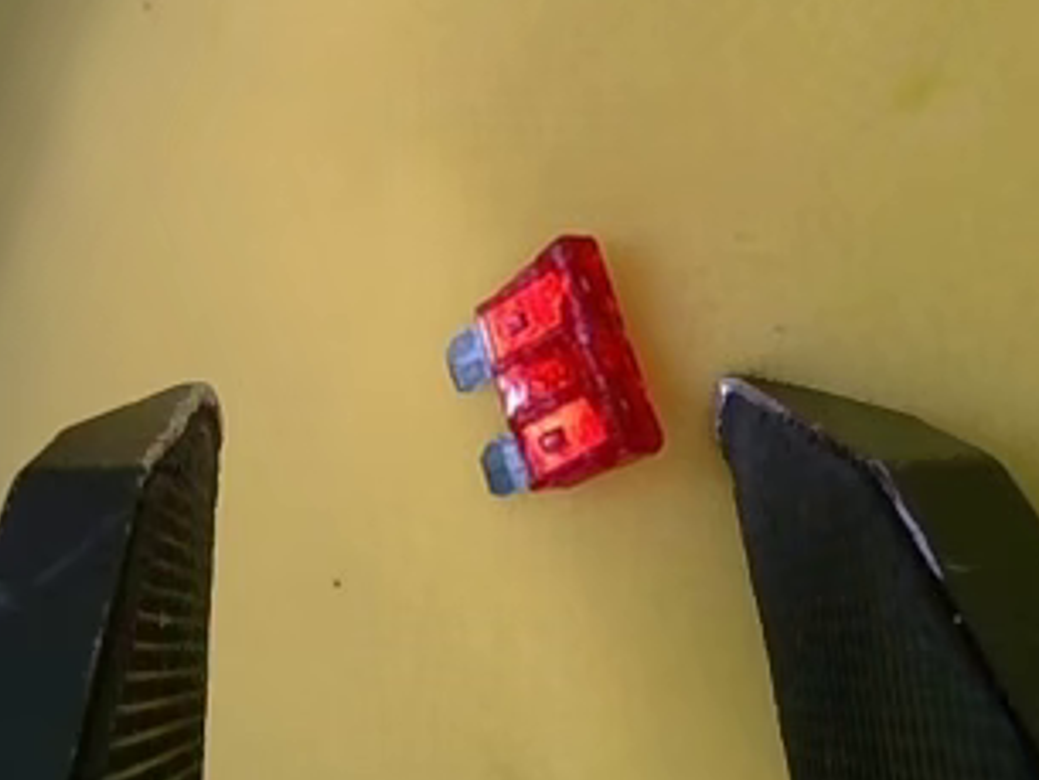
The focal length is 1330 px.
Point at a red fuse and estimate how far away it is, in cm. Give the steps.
Position in the image: (546, 342)
Opposite edges: (514, 279), (582, 479)
Size in the image = √((582 − 514)² + (479 − 279)²) = 211 px
Physical size ≈ 1.8 cm
Distance = focal length × physical size / size in the image = 1330 × 1.8 / 211 = 11.3 cm
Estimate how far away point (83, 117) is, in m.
0.19
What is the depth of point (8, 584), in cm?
6.9
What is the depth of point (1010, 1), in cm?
8.8
